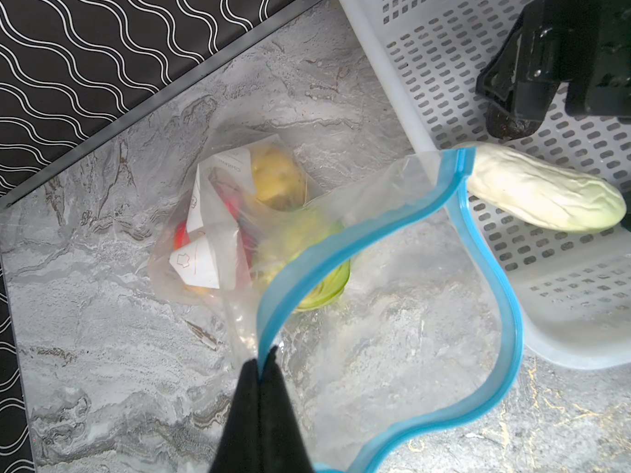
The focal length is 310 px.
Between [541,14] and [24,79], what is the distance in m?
0.501

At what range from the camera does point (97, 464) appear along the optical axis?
37.7cm

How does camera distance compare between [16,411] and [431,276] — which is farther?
[16,411]

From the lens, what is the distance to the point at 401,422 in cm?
33.4

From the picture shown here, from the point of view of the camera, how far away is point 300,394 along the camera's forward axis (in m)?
0.351

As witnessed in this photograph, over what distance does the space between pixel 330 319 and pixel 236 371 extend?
0.400 feet

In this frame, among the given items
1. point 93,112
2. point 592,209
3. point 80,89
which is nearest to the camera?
point 592,209

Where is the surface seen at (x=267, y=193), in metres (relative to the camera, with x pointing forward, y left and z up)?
(0.317, 0.052, 0.043)

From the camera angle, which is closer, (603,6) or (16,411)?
(603,6)

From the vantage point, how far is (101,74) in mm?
351

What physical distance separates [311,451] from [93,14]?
0.499m

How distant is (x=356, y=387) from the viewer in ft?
1.129

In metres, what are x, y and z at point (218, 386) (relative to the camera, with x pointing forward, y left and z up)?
(0.362, 0.114, -0.161)

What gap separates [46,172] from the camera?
1.439 ft

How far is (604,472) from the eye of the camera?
31.7 centimetres

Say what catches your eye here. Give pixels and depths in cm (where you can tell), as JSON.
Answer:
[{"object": "bag", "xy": [246, 241]}, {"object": "white vegetable", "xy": [543, 194], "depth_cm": 28.1}, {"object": "label", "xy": [208, 213]}, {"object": "zipper", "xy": [512, 333]}]

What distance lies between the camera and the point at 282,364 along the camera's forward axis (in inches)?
13.97

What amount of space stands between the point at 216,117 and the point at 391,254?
266mm
